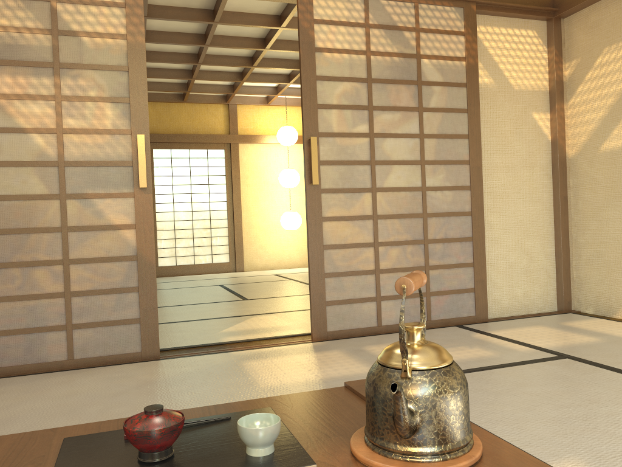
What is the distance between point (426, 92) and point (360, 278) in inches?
53.4

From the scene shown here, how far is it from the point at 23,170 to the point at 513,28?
348cm

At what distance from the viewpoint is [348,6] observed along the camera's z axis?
3.51 m

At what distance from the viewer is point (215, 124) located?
9226 mm

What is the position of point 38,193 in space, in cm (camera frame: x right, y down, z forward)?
(-148, -22, 294)

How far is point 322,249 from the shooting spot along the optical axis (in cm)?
344

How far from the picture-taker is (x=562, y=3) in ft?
13.1

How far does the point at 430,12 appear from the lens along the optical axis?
3704mm

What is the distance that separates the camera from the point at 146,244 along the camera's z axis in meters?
3.10

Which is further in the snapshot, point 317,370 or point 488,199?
point 488,199

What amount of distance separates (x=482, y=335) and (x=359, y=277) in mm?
844

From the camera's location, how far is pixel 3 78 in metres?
2.88

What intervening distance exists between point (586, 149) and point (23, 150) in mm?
3729

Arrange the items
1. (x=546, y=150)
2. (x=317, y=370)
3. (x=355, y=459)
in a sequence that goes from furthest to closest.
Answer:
(x=546, y=150) > (x=317, y=370) > (x=355, y=459)

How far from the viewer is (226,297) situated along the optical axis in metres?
5.80

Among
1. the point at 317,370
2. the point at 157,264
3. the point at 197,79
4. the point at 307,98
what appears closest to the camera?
the point at 317,370

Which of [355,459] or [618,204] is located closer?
[355,459]

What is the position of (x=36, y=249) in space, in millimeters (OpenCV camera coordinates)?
(-1495, 88, 2930)

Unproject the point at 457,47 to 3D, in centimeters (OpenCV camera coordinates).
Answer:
(102, -130, 377)

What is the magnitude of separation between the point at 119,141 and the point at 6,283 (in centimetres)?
97

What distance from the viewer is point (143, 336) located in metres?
3.10

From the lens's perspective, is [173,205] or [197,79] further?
[173,205]

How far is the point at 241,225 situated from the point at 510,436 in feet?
25.6
